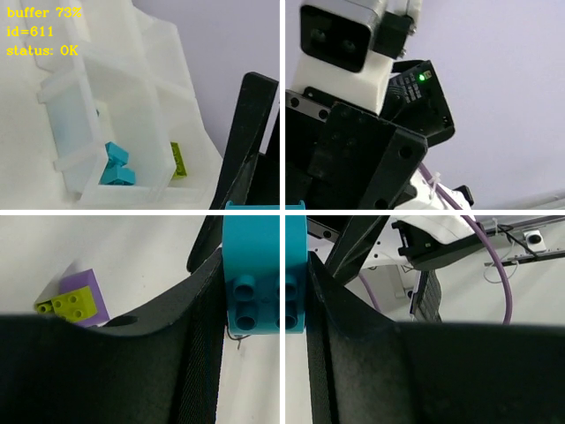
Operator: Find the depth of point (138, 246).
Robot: 50.2 cm
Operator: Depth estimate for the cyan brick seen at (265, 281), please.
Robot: 12.5 cm
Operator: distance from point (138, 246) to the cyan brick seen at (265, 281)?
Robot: 42.8 cm
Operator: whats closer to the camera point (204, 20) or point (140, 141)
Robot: Point (140, 141)
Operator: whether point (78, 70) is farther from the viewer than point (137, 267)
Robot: No
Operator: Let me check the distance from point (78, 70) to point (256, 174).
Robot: 30.4 cm
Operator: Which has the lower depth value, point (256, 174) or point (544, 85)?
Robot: Point (256, 174)
